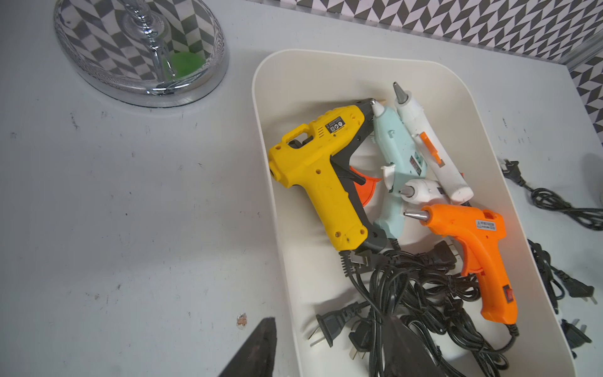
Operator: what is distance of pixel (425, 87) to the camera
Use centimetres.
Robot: Somewhere near 28.2 centimetres.
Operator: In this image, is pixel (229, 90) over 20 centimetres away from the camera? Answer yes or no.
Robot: yes
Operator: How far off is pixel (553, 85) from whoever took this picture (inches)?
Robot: The depth is 20.2 inches.
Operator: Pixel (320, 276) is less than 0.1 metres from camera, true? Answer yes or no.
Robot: no
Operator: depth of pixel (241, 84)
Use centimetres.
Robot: That's 26.4 centimetres.
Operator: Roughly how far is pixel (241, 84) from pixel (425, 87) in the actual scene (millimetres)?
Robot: Estimated: 241 millimetres.
